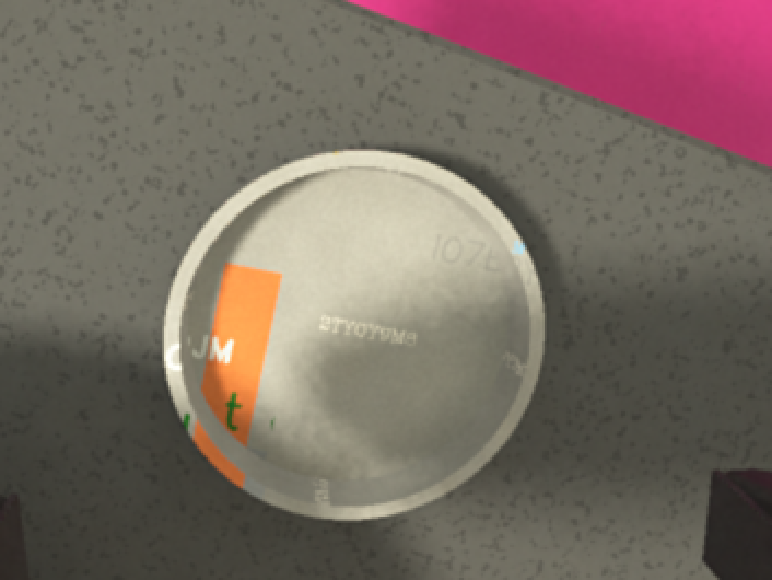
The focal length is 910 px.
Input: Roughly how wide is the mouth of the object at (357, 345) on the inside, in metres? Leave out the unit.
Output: 0.073
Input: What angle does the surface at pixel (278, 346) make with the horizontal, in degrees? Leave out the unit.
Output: 0
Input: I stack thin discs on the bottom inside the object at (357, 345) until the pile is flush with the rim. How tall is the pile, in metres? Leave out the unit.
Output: 0.011
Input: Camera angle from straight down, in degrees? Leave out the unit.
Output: 16
